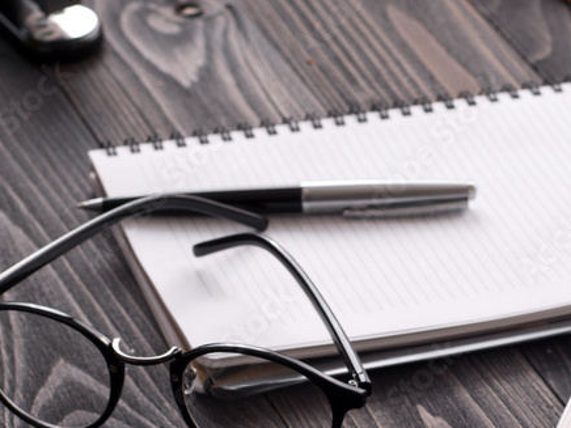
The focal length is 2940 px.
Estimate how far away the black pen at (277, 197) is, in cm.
99.1
